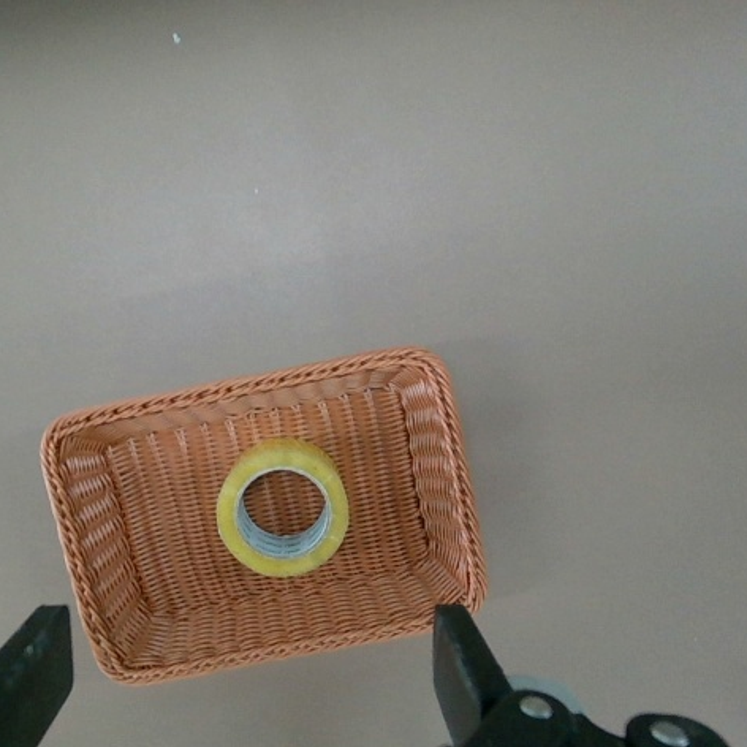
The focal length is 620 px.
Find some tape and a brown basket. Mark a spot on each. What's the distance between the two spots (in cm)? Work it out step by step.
Tape: pixel (265, 553), depth ≈ 52.4 cm
Brown basket: pixel (135, 467), depth ≈ 55.6 cm
Gap in the image plane ≈ 13.8 cm
Depth gap = 55.6 - 52.4 = 3.2 cm
Straight-line distance = √(gap in the image plane² + depth gap²) = √(13.8² + 3.2²) = 14.2 cm
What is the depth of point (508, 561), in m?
0.56
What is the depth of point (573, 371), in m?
0.55
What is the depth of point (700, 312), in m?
0.54
